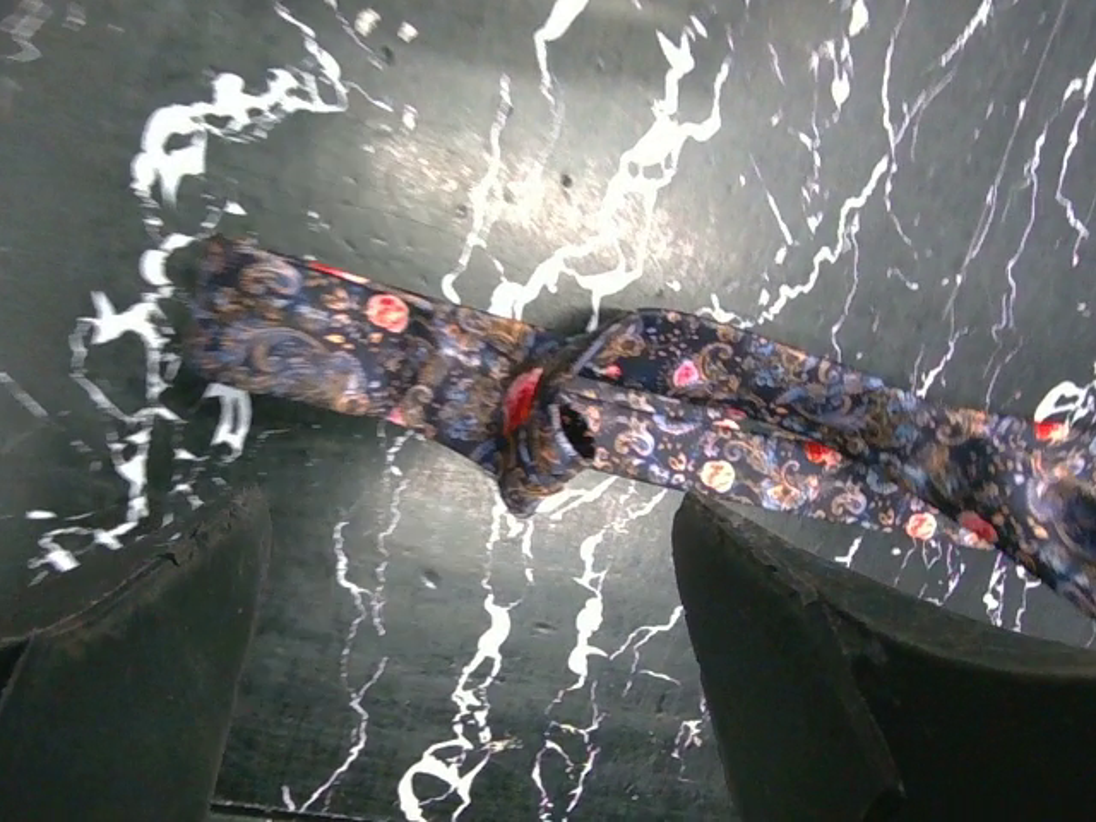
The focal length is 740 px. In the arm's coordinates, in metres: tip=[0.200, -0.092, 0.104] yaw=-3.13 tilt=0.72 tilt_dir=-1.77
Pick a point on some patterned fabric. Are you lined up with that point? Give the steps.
Patterned fabric: pixel (667, 401)
Spot straight below the gripper: (423, 430)
Offset right in the image ≈ 0.081 m
Offset up in the image ≈ 0.006 m
Image right, in the arm's axes = (cos(yaw), sin(yaw)) = (cos(-3.13), sin(-3.13)) = (-1.000, -0.012)
Image up, in the arm's axes = (-sin(yaw), cos(yaw)) = (0.012, -1.000)
Move = offset right × image right + offset up × image up = 0.081 × (-1.000, -0.012) + 0.006 × (0.012, -1.000) = (-0.081, -0.007) m
Target = tip + move = (0.200, -0.092) + (-0.081, -0.007) = (0.119, -0.099) m
Distance to move = √((-0.081)² + (-0.007)²) = 0.081 m
Lined up (within 0.02 m)? 0.081 ≥ 0.02, so no
